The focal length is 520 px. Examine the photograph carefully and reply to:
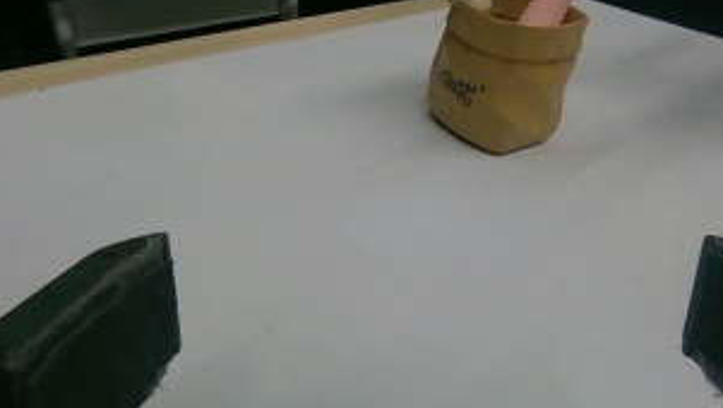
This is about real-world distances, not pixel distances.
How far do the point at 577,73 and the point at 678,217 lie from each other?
0.20 metres

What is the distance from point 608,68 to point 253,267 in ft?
1.22

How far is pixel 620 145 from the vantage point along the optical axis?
0.34 metres

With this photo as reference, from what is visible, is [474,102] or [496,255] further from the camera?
[474,102]

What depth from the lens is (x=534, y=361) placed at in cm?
19.4

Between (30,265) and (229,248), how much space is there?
79 millimetres

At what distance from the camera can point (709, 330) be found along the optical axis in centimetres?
7.4

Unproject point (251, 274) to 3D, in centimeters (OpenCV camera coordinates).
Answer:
(-4.6, 3.0, 22.2)

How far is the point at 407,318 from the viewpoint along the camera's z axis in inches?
8.16

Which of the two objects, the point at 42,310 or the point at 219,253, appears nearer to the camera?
the point at 42,310

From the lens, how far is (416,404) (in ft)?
0.58

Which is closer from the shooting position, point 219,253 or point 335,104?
point 219,253

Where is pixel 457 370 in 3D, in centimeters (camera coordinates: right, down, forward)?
(3.5, 6.1, 18.8)

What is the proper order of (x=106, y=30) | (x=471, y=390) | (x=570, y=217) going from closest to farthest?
1. (x=471, y=390)
2. (x=570, y=217)
3. (x=106, y=30)

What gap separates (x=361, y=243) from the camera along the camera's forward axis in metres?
0.24

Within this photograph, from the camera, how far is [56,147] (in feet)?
0.95

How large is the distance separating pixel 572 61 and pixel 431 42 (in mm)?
194

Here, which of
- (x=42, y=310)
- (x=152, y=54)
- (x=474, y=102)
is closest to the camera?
(x=42, y=310)

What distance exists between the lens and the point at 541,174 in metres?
0.30

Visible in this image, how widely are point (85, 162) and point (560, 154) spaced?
10.75 inches

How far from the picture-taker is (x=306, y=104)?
35.0cm

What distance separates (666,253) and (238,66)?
0.31 metres

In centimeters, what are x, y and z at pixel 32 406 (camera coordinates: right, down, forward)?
(-3.6, 2.2, 5.7)
